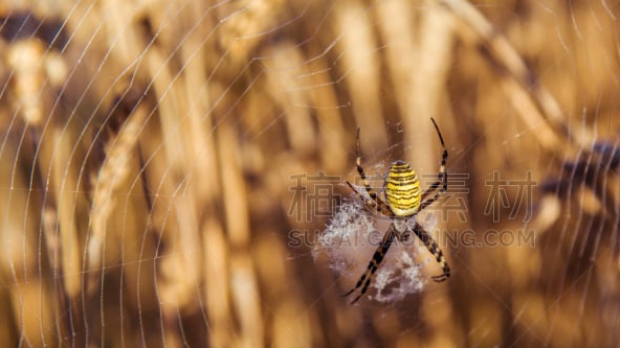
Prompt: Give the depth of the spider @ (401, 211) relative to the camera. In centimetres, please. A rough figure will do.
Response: 15 centimetres

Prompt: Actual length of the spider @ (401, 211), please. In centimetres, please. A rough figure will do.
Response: 4 centimetres

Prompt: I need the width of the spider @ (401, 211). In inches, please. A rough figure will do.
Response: 1 inch

